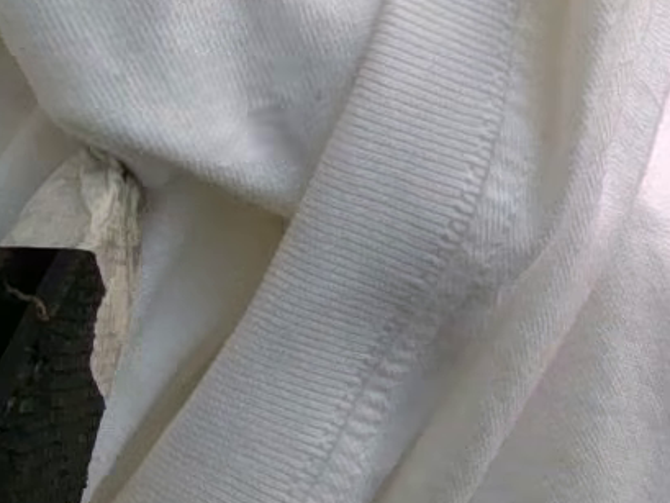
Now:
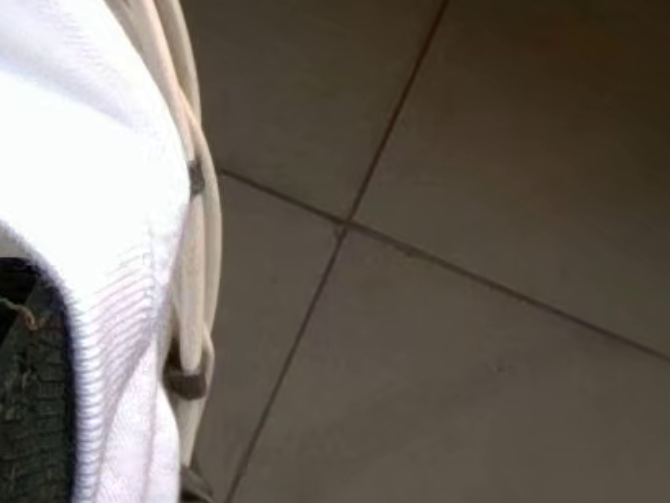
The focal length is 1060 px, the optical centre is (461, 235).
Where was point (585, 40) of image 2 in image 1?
out of view
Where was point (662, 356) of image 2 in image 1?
out of view
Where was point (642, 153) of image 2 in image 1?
out of view
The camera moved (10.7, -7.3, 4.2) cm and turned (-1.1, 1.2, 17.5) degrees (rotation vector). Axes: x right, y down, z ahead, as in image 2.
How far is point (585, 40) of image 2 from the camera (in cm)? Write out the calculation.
In image 1: out of view, so can't triangulate
Depth: about 63.3 cm
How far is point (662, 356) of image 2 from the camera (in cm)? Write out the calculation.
In image 1: out of view, so can't triangulate
Depth: about 73.7 cm
